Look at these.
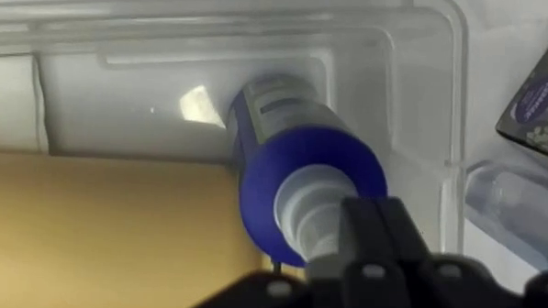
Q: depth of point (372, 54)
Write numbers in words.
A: three hundred sixty-one millimetres
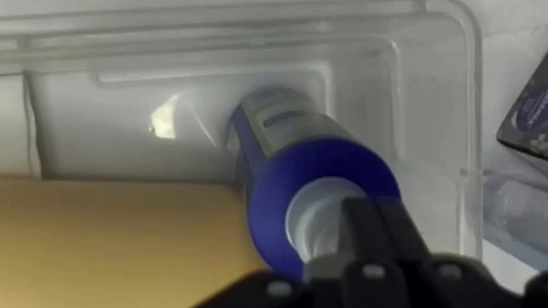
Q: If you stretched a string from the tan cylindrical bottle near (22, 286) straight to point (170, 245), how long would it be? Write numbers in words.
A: fifty-nine millimetres
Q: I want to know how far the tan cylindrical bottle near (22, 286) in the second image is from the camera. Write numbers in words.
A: two hundred fifty-six millimetres
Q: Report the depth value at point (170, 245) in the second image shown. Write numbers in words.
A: two hundred seventy-three millimetres
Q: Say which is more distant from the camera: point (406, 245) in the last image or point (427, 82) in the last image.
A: point (427, 82) in the last image
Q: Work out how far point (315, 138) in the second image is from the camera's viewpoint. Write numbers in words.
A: two hundred twenty-two millimetres
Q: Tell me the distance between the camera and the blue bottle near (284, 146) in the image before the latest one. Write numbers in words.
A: two hundred twenty-four millimetres
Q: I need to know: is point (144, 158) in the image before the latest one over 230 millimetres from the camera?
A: yes
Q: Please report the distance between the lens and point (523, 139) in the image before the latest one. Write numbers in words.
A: three hundred fifty-three millimetres
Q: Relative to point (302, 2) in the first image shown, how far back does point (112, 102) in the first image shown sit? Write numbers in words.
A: ninety-seven millimetres
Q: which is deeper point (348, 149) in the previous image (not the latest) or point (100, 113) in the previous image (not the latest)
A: point (100, 113) in the previous image (not the latest)
